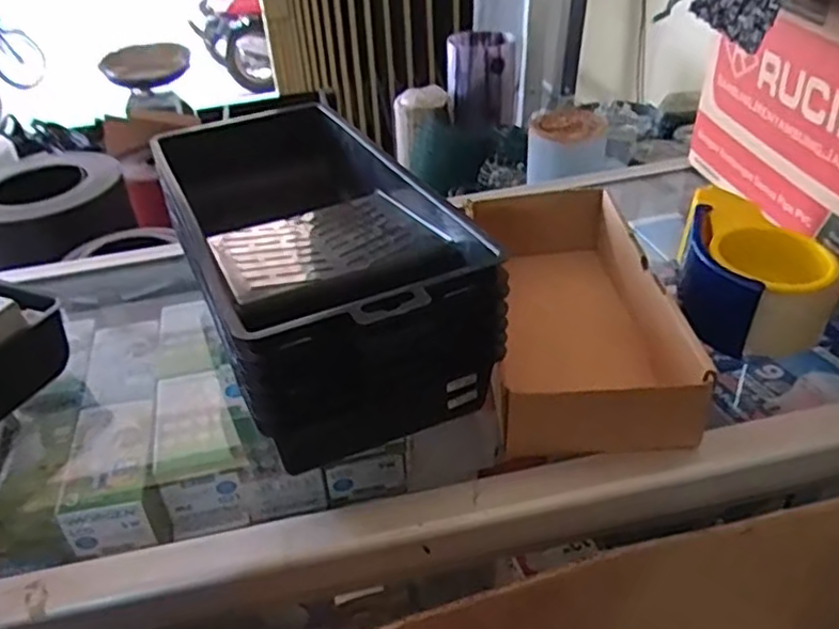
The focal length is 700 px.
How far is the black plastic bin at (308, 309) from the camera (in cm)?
50.1
